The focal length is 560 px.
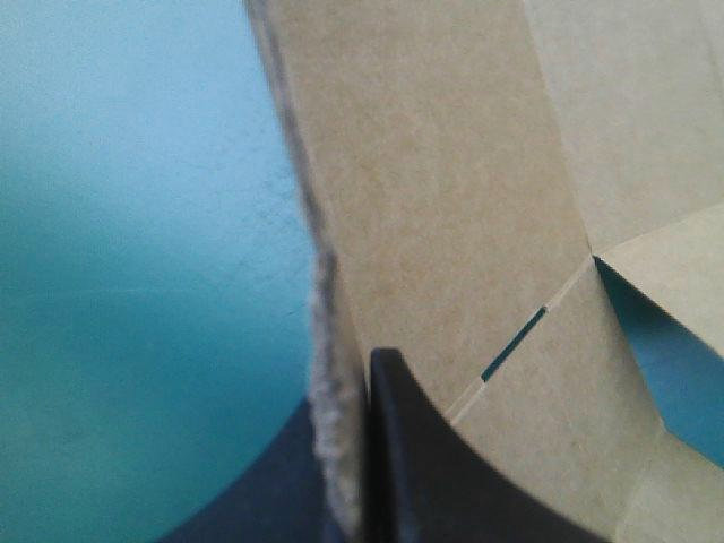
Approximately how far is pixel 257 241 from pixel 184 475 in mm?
146

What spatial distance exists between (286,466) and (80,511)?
33.6 centimetres

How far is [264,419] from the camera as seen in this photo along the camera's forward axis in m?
0.334

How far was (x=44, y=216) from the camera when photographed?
0.375 meters

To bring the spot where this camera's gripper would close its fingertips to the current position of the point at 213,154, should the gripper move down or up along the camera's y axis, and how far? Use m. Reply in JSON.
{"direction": "up", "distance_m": 0.090}

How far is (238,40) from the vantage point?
0.377m

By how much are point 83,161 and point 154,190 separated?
56 millimetres

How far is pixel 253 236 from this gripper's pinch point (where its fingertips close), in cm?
24.6

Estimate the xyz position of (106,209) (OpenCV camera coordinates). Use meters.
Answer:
(-0.164, -0.022, 0.370)

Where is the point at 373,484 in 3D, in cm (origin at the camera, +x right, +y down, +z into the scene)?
(0.3, 4.3, 10.1)

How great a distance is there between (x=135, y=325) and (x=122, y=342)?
0.042ft

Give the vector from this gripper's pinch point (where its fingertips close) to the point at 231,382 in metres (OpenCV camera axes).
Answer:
(-0.078, 0.053, 0.221)

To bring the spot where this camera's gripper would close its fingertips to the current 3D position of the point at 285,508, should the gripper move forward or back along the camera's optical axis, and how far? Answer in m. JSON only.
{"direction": "back", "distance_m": 0.055}

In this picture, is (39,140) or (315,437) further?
(39,140)

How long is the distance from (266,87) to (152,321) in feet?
0.551

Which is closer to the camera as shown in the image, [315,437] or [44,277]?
[315,437]

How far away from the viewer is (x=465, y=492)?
67 mm

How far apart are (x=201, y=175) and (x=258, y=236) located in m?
0.057

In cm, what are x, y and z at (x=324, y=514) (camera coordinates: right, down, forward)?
(-0.4, 3.0, 6.3)

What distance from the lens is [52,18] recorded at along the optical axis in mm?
397

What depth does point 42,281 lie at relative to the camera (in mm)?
368

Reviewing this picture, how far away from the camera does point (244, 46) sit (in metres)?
0.375

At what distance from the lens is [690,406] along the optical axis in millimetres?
298

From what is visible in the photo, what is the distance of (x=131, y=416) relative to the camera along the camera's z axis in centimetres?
34.5
